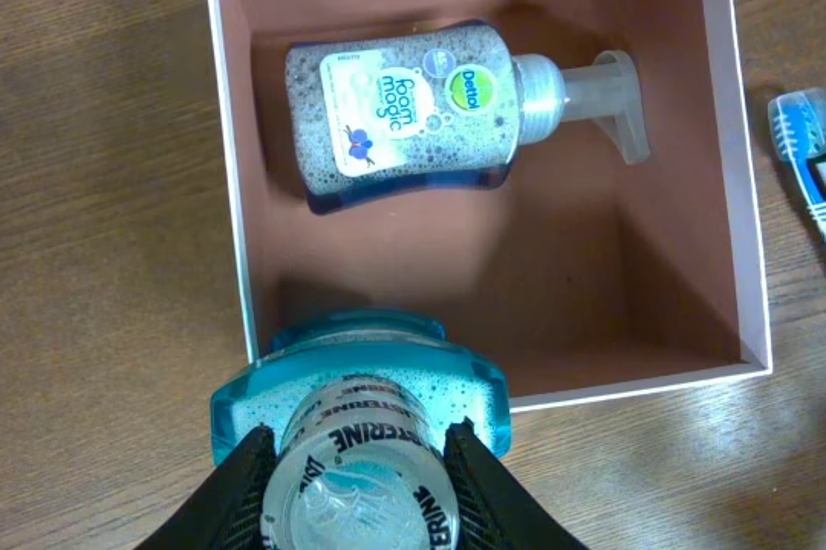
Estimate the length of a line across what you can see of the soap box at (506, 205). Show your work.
Actual size ≈ 20.1 cm
Endpoints: (230, 205), (756, 205)
Apparent size = 756 - 230 = 526 px
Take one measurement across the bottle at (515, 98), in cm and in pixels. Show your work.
Actual size ≈ 16.7 cm
Endpoints: (294, 131), (637, 81)
Apparent size = √((637 - 294)² + (131 - 81)²) = 347 px
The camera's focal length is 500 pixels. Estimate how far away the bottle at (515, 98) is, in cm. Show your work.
Distance from the camera = focal length × actual size / apparent size = 500 × 16.7 / 347 = 24.1 cm
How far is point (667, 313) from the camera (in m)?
0.244
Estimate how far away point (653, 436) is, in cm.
27.4
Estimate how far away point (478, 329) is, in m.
0.270
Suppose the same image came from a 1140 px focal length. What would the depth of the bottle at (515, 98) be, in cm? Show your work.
Distance from the camera = focal length × actual size / apparent size = 1140 × 16.7 / 347 = 54.9 cm
